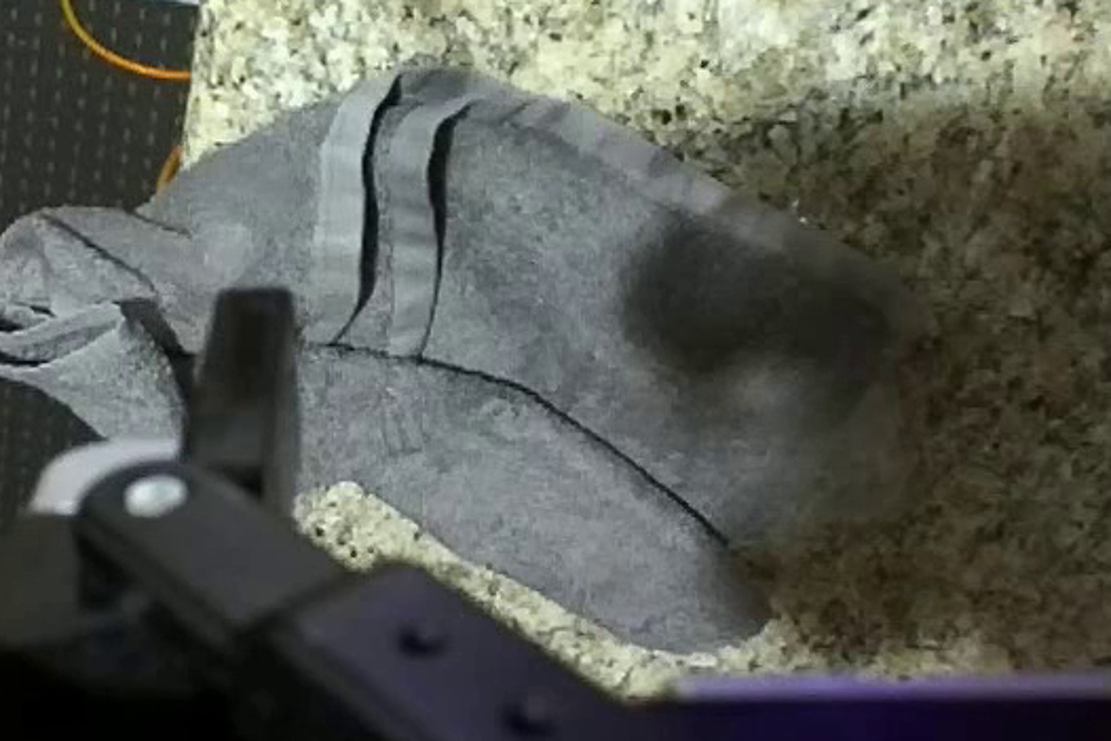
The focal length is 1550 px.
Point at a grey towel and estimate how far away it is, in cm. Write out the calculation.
Pixel: (535, 300)
Edges: (152, 197), (899, 490)
Span in the image = √((899 − 152)² + (490 − 197)²) = 802 px
Real span ≈ 37.1 cm
Depth = focal length × real span ÷ span in the image = 1550 × 37.1 ÷ 802 = 71.7 cm
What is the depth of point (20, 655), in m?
0.109
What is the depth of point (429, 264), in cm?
65.7
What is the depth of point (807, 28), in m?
0.628
